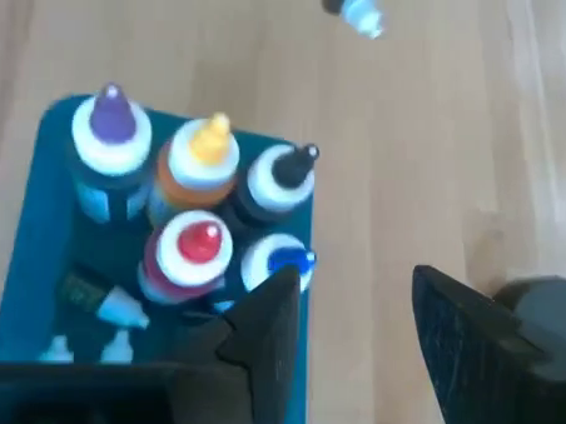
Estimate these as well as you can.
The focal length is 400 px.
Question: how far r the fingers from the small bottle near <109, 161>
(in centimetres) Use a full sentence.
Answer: The small bottle near <109, 161> sits 11.0 centimetres from the gripper's fingertips.

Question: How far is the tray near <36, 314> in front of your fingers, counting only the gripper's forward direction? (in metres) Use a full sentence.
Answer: The gripper's remaining advance to be level with the tray near <36, 314> is 0.071 metres.

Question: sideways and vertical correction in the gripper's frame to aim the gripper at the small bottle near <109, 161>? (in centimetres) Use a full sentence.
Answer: The sideways and vertical offset from the gripper's axis to the small bottle near <109, 161> is 9.0 centimetres to the left and 2.3 centimetres up.

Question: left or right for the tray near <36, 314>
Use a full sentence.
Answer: Compared with the jaws, the tray near <36, 314> is off to the left.

